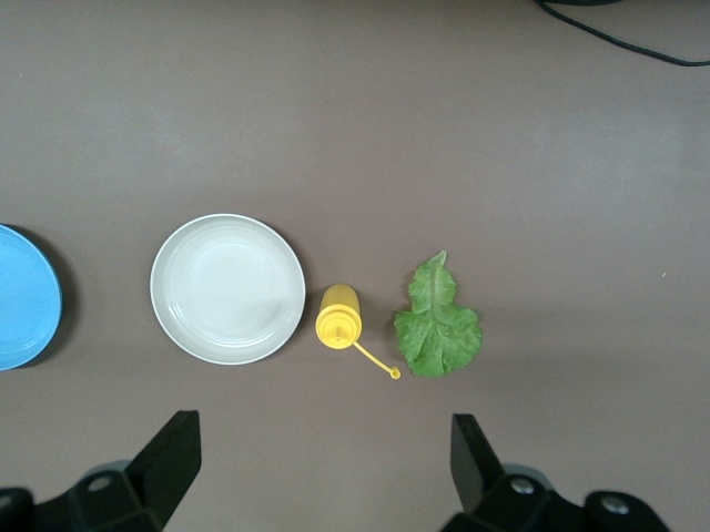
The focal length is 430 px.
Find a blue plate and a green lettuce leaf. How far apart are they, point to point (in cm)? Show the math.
Blue plate: pixel (30, 293), depth ≈ 55.5 cm
Green lettuce leaf: pixel (439, 335), depth ≈ 57.9 cm
Gap across the image ≈ 54.1 cm
Depth gap = 57.9 - 55.5 = 2.4 cm
Distance = sqrt(gap across the image^2 + depth gap^2) = sqrt(54.1^2 + 2.4^2) = 54.2 cm
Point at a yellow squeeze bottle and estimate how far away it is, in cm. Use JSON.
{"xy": [338, 324], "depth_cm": 43.3}
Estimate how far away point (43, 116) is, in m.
0.538
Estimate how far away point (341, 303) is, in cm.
46.2
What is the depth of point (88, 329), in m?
0.577
